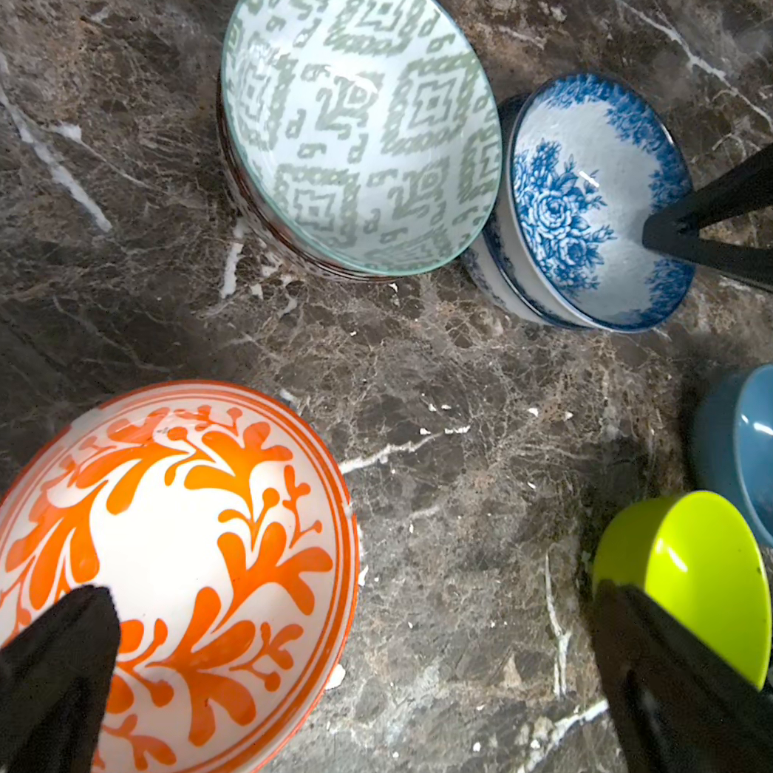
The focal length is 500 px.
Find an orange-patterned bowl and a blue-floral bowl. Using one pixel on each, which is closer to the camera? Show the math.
Orange-patterned bowl: pixel (185, 501), depth ≈ 19.4 cm
Blue-floral bowl: pixel (595, 162), depth ≈ 27.0 cm
Comparison: 19.4 < 27.0
Answer: orange-patterned bowl
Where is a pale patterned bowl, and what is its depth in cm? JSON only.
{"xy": [358, 97], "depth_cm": 23.1}
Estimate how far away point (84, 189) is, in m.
0.208
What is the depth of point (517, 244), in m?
0.214
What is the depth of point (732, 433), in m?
0.314
